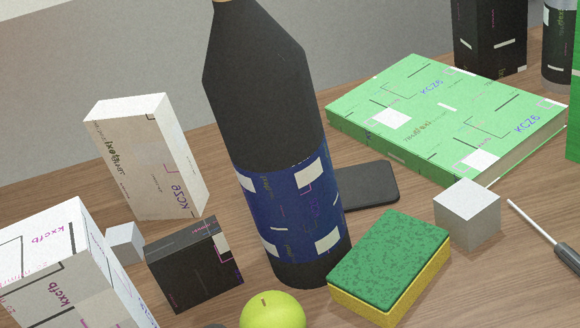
1. Is the box near (148, 156) less than 30 centimeters from the camera? Reply YES or NO.
NO
2. Is pixel (269, 242) less than 20 centimeters from the camera? Reply YES or NO.
NO
3. Is the block near (468, 213) less than 80 centimeters from the camera? Reply YES or NO.
YES
4. Is pixel (490, 305) less than 20 centimeters from the camera? Reply YES or NO.
NO
5. Is pixel (476, 193) less than 100 centimeters from the camera? Reply YES or NO.
YES
6. Is pixel (423, 266) less than 70 centimeters from the camera? Reply YES or NO.
YES
7. Where along the depth axis is pixel (280, 278), counting from the camera? No need to be exact.
I'd say 57 centimeters.
8. Give me the range from the camera to pixel (224, 288). No need to be exact.
Maybe 58 centimeters.
